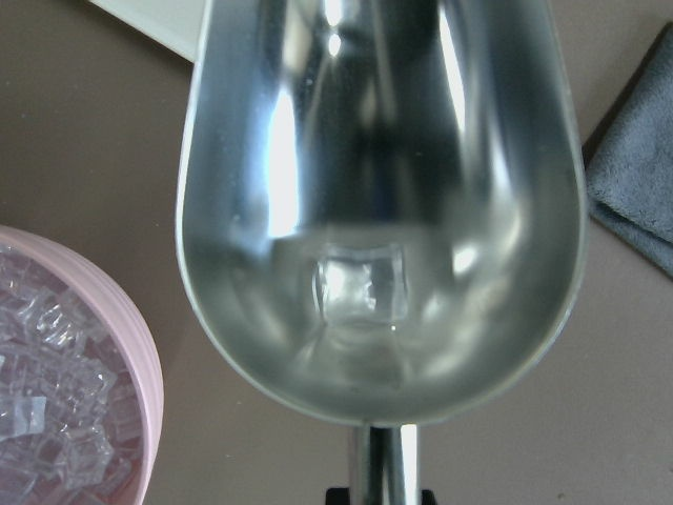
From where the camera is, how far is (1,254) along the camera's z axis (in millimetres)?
240

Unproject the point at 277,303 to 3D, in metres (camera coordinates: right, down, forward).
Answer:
(-0.017, 0.015, 0.136)

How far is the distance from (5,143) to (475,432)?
13.77 inches

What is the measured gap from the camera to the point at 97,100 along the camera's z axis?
0.960 feet

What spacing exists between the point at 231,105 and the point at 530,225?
0.313 feet

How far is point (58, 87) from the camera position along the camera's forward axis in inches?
11.49

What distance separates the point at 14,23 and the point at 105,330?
0.631ft

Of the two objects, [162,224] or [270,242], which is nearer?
[270,242]

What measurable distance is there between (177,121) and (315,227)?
0.615 feet

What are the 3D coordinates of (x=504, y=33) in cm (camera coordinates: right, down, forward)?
(5.2, -6.8, 15.3)

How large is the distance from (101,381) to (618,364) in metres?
0.315

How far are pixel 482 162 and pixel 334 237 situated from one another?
52 millimetres

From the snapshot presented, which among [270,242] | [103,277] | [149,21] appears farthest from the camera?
[149,21]

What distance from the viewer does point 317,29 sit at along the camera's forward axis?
5.88 inches

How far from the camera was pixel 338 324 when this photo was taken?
0.138m

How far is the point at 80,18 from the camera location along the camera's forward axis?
0.286 m

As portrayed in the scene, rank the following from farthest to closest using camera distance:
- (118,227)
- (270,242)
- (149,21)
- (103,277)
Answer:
(118,227), (149,21), (103,277), (270,242)

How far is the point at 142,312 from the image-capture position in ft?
1.022

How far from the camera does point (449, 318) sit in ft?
0.463

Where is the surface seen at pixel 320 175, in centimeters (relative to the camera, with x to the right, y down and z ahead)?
(-0.5, -2.3, 15.0)

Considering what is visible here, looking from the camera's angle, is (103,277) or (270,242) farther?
(103,277)

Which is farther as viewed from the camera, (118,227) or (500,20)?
(118,227)

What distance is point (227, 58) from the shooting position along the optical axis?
141mm
